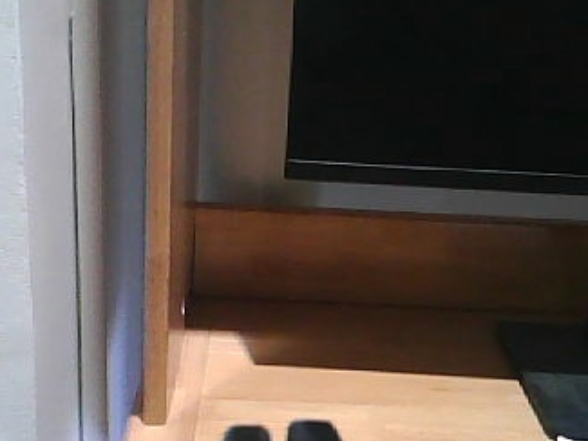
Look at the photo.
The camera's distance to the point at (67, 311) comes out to 62 centimeters.
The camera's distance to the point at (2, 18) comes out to 48 centimeters.
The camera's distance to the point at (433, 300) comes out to 78 centimeters.
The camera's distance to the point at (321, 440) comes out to 11 centimeters.
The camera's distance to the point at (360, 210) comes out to 77 centimeters.
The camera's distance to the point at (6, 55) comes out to 49 centimeters.
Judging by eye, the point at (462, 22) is 55 centimeters from the camera.
